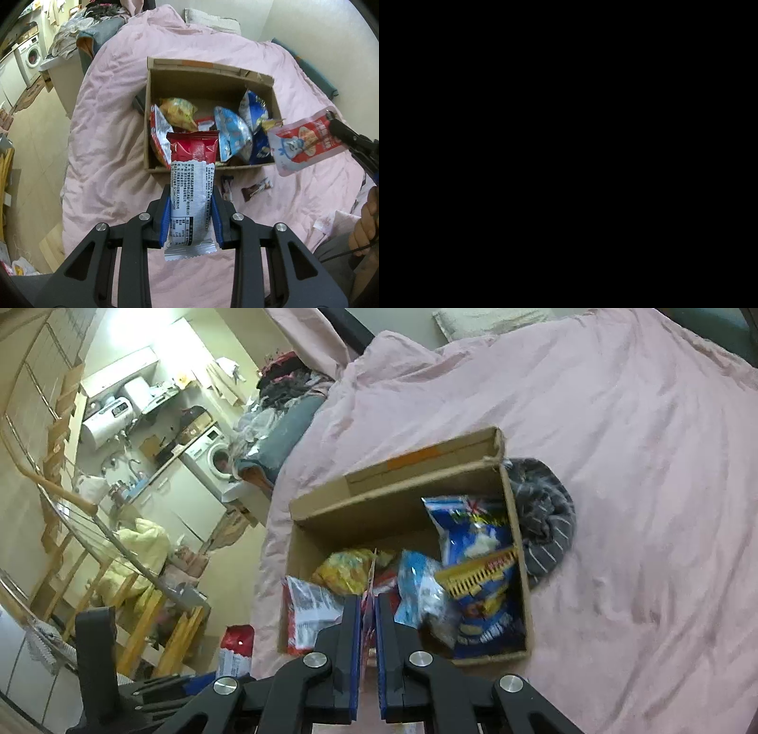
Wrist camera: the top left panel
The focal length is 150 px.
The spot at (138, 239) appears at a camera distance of 5.8cm.
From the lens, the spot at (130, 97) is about 35.4cm away.
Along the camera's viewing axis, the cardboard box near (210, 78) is 26.5cm out.
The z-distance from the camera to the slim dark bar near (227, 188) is 27.3cm.
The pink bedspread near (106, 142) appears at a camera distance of 28.8cm.
